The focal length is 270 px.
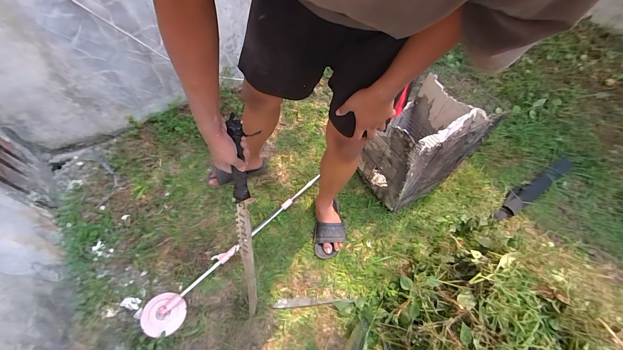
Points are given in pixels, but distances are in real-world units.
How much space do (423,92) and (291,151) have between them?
23.93 inches

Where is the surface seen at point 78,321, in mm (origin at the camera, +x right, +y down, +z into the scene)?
(-701, 443, 822)

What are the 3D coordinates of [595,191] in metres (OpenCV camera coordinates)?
(1.189, 0.071, 1.143)

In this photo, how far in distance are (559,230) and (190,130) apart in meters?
1.575

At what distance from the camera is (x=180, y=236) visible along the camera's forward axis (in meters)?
1.045

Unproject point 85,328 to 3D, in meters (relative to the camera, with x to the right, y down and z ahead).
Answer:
(-0.690, 0.469, 0.833)

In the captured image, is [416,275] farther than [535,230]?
No

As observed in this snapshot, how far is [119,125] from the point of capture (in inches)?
46.95

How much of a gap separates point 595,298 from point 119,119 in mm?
1637

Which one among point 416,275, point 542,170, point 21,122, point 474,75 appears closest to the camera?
point 416,275

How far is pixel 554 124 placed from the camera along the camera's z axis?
1288 mm

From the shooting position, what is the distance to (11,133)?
0.969 meters

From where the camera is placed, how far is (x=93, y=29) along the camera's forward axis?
0.929m

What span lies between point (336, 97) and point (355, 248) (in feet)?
2.127

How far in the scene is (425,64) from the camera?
45.1 cm

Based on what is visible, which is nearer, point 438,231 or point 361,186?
point 438,231

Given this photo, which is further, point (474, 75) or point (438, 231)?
point (474, 75)

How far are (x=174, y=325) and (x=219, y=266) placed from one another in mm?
218

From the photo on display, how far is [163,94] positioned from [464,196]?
1392 millimetres

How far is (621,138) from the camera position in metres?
1.237

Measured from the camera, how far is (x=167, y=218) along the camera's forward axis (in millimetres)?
1051

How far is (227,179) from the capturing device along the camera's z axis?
1.157 meters

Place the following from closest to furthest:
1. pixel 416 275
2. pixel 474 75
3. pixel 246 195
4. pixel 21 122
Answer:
pixel 246 195 < pixel 416 275 < pixel 21 122 < pixel 474 75
